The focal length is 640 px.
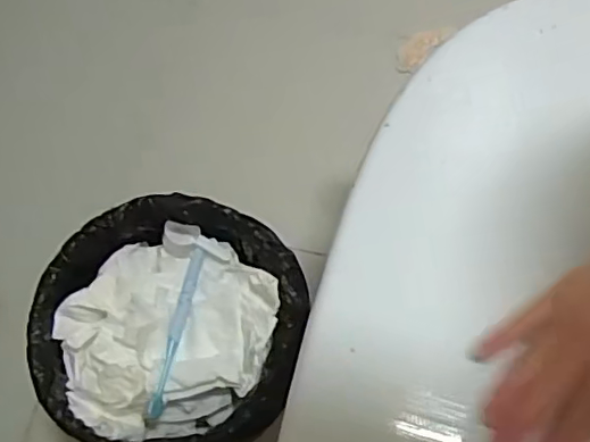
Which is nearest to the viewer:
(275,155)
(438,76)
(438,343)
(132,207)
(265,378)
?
(438,343)

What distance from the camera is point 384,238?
1.547 feet

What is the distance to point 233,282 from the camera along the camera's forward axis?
65.6cm

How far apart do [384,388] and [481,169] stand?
0.622 ft

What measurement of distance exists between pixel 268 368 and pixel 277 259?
0.344 ft

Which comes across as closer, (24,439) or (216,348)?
(216,348)

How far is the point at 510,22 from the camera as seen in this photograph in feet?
1.82

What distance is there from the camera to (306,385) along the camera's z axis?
0.43 meters

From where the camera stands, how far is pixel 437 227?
47.6 centimetres

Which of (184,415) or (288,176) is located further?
(288,176)

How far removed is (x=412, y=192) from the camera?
49.2 cm

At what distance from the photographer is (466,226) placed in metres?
0.48

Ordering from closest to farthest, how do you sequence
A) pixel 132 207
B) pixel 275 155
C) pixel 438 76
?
1. pixel 438 76
2. pixel 132 207
3. pixel 275 155

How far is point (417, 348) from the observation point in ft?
1.42

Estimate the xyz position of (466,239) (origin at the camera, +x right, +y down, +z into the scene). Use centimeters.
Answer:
(12.6, 1.3, 47.1)

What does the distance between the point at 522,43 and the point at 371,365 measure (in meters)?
0.31

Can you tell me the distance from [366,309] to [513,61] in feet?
0.84

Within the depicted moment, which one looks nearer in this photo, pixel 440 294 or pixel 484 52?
pixel 440 294

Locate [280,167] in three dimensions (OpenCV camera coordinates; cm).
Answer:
(-1.9, -6.9, 83.0)

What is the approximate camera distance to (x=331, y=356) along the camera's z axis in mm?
431

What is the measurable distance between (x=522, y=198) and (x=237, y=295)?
0.967ft

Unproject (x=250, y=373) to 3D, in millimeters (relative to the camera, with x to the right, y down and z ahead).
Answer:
(-43, 147, 620)

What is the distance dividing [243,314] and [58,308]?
0.631ft
